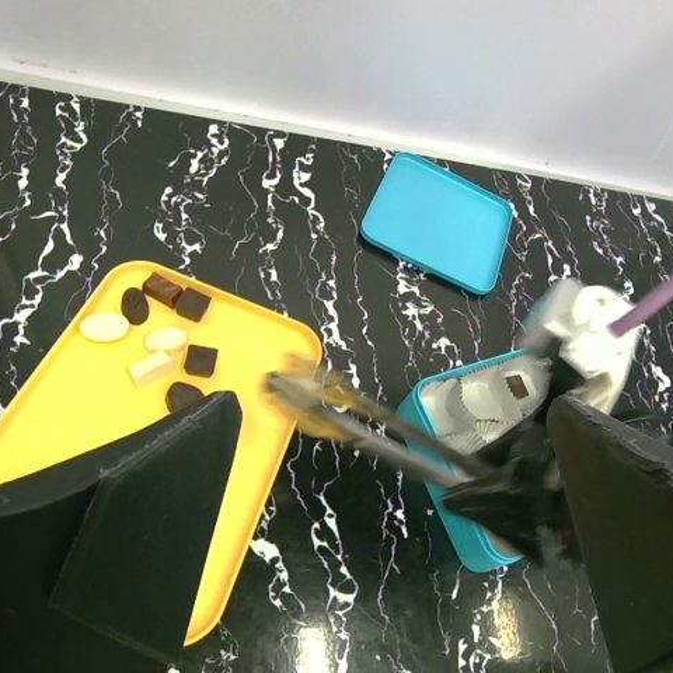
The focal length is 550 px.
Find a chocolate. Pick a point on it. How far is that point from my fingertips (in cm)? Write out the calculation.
Where the fingertips would meet: pixel (394, 412), depth ~ 14.9 cm
Chocolate: pixel (157, 288), depth ~ 52.7 cm
Forward = object depth - fingertip depth = 52.7 - 14.9 = 37.8 cm
Right of the fingertips ~ -23.4 cm
Down from the fingertips ~ -7.1 cm
Distance = sqrt(forward**2 + right**2 + down**2) = sqrt(37.8**2 + (-23.4)**2 + (-7.1)**2) = 45.0 cm
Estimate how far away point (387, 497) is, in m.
0.519
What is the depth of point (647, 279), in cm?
82.7
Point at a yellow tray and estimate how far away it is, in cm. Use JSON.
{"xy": [80, 403], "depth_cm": 46.3}
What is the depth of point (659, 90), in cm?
79.1
